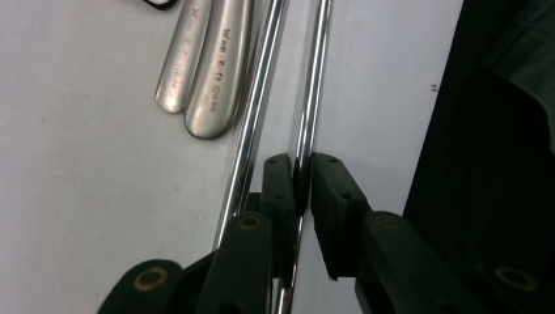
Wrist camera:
The straight-line distance between pixel [516, 191] and the chopstick at pixel [306, 124] is six inches.
Looking through the camera, the chopstick at pixel [306, 124] is about four inches away.
Of pixel [117, 39] and pixel [512, 234], the one nearer the lens is pixel [117, 39].
